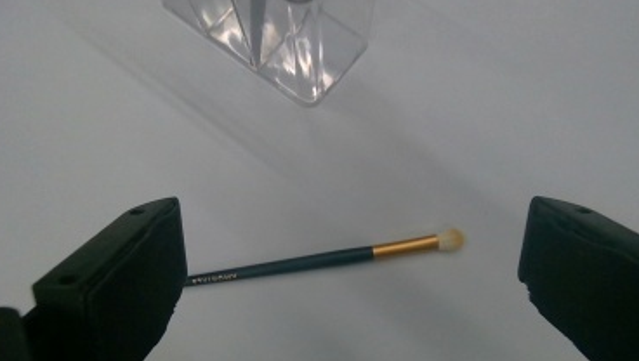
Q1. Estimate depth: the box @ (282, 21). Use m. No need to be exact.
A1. 0.15

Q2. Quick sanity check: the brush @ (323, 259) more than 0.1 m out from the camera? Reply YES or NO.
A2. YES.

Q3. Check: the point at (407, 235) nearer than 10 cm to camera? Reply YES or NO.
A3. NO.

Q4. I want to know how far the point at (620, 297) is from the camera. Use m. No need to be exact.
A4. 0.07

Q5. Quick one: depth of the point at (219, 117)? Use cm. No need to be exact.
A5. 22

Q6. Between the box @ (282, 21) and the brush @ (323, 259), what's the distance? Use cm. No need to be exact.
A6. 11

